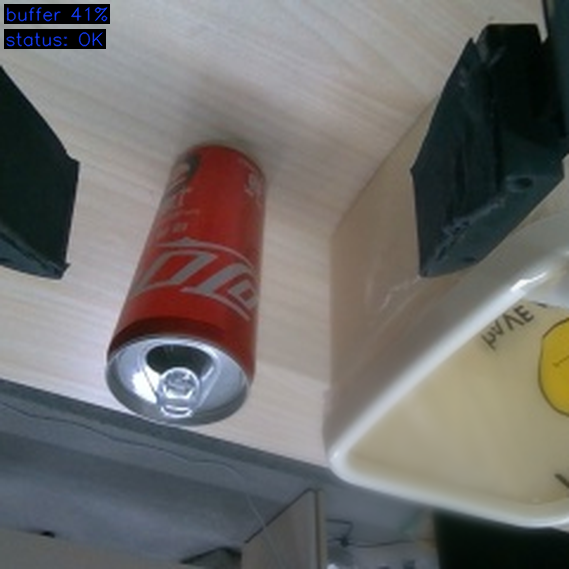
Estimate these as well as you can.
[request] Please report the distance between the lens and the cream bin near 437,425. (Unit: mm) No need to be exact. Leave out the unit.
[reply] 286
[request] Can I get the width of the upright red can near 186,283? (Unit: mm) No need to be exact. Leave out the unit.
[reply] 52
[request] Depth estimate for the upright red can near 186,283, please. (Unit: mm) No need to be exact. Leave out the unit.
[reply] 197
